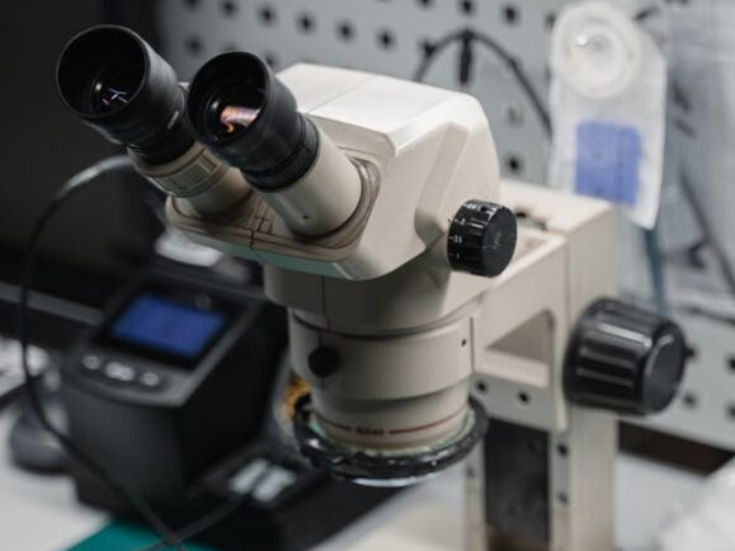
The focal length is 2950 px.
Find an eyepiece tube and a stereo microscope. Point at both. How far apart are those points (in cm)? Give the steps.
Eyepiece tube: pixel (145, 117), depth: about 119.5 cm
Stereo microscope: pixel (410, 404), depth: about 130.9 cm
Gap in the image plane: about 15.8 cm
Depth gap = 130.9 - 119.5 = 11.4 cm
Total distance = sqrt(gap in the image plane^2 + depth gap^2) = sqrt(15.8^2 + 11.4^2) = 19.5 cm
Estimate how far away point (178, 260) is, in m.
1.656
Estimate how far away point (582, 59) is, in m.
1.556
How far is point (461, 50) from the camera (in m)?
1.630
